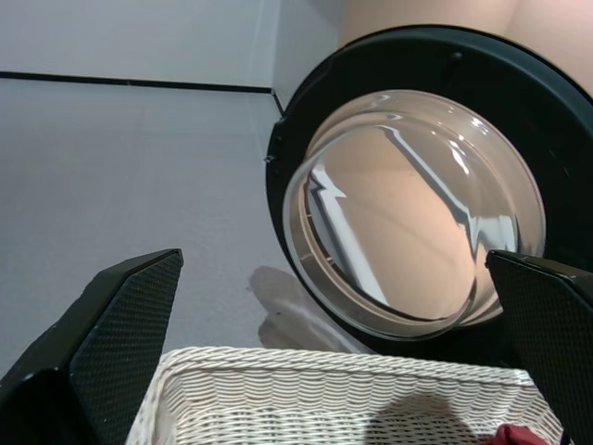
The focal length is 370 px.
Please give distance of the porthole door seen at (417, 204) from pixel (148, 209). Say it as you would aloud.
Seventy-seven centimetres
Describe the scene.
A round, clear, bowl-shaped door with a black surround is on the right, beside a plain grey surface. A white woven basket with something red in it is at the bottom. Dark gripper fingers show at the left and right edges.
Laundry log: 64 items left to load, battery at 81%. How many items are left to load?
There are 64 items left to load.
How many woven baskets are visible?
There is one woven basket.
Pixel (421, 428) — depth? Say it as you would aloud.
Thirty-three centimetres
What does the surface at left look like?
It is a plain, smooth grey surface.
At what distance from the camera does pixel (148, 209) appear? Say it as you would aloud.
Ninety-five centimetres
